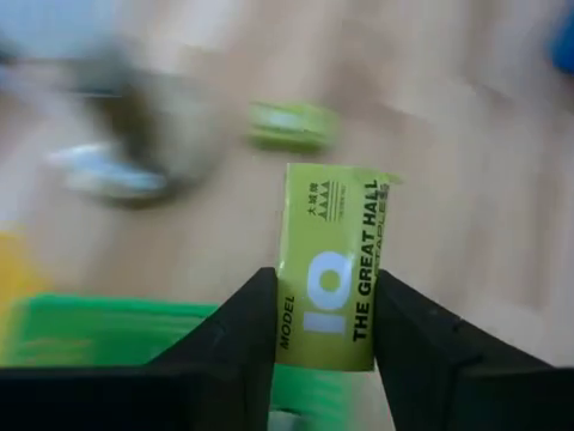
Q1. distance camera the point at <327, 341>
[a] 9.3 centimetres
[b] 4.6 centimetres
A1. a

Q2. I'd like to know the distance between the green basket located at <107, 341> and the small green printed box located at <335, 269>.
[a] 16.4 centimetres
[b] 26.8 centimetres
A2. a

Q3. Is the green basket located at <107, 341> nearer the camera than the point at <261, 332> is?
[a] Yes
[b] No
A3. b

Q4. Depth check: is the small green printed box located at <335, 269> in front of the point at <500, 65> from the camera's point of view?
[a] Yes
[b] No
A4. a

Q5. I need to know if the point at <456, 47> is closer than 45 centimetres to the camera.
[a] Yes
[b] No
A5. a

